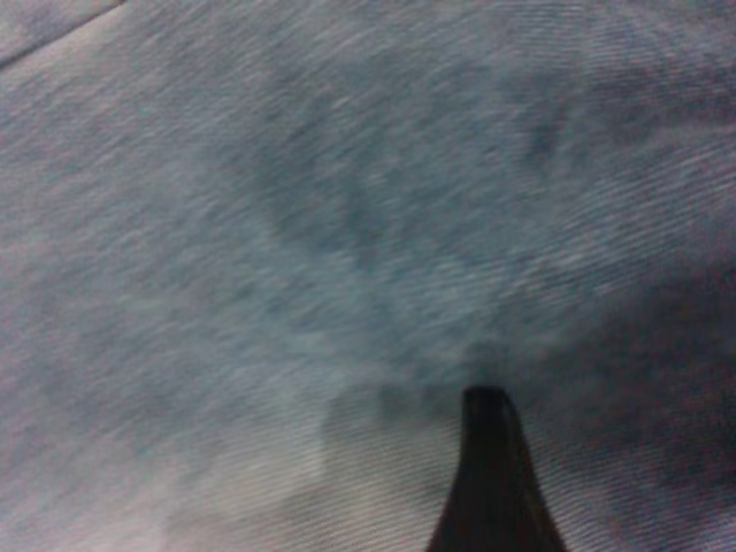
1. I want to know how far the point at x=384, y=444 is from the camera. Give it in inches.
The point at x=384, y=444 sits 5.3 inches from the camera.
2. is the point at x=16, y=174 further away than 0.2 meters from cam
No
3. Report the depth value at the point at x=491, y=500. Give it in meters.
In this image, the depth of the point at x=491, y=500 is roughly 0.090 meters.
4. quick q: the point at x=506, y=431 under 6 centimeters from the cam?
No
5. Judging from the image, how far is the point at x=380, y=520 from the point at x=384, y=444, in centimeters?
The distance of the point at x=380, y=520 from the point at x=384, y=444 is about 1.4 centimeters.
